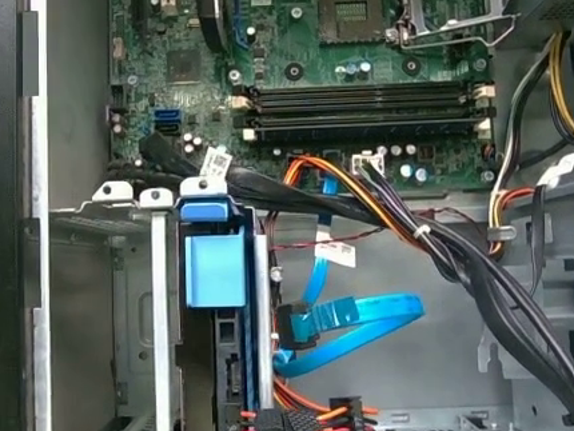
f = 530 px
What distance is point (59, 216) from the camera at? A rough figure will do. approximately 0.21 metres
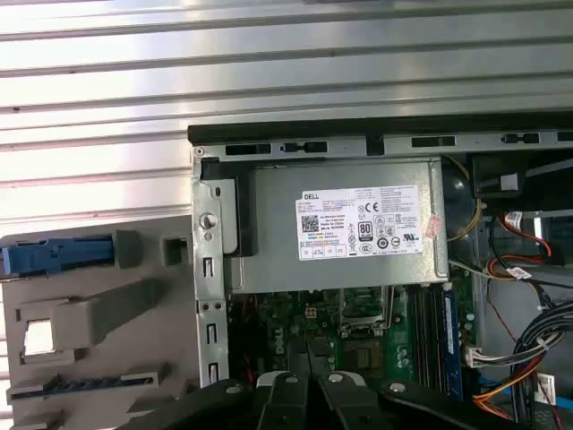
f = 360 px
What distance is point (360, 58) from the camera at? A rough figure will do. approximately 0.39 metres
